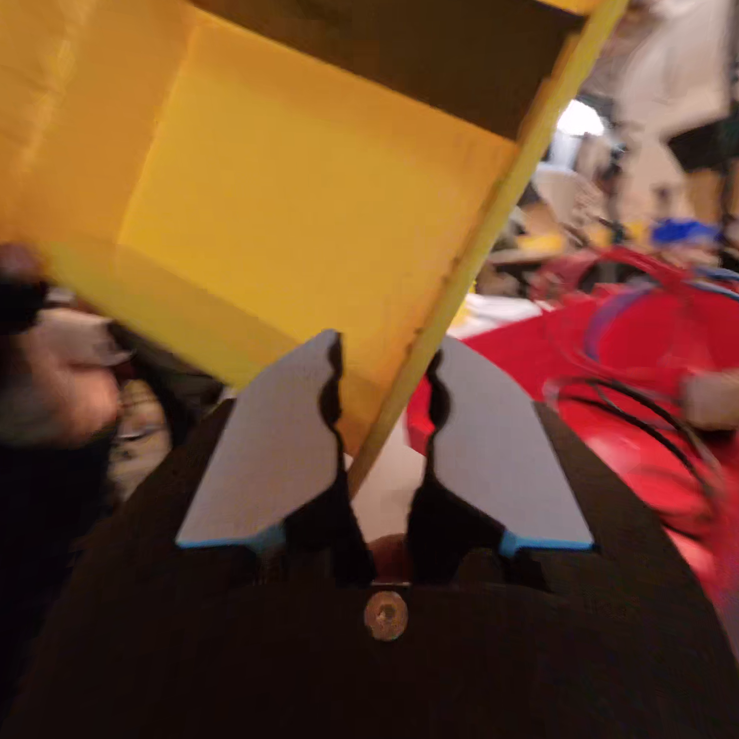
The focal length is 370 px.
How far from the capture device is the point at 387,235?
18.3cm

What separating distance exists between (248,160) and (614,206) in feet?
2.412

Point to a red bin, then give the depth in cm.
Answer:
[519, 356], 35.9 cm

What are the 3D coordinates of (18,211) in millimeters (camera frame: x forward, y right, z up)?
(175, -157, 73)

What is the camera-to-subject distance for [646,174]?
438.2 cm

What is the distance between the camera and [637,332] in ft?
1.188

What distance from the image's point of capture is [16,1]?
0.477 feet

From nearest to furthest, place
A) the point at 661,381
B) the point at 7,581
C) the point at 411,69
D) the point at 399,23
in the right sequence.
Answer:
1. the point at 399,23
2. the point at 411,69
3. the point at 7,581
4. the point at 661,381

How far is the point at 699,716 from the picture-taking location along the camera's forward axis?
44 mm

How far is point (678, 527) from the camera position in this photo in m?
0.206

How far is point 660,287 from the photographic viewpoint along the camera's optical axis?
34.8cm

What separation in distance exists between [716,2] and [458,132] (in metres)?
5.839

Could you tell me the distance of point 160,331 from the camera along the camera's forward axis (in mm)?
163

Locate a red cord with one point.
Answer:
(639,260)

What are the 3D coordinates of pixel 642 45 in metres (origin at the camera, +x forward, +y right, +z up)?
(4.123, 3.256, 3.856)

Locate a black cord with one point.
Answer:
[652,426]

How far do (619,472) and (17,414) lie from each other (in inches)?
14.40

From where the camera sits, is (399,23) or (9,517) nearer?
(399,23)

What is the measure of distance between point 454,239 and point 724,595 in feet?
0.626

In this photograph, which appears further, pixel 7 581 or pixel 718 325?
pixel 718 325
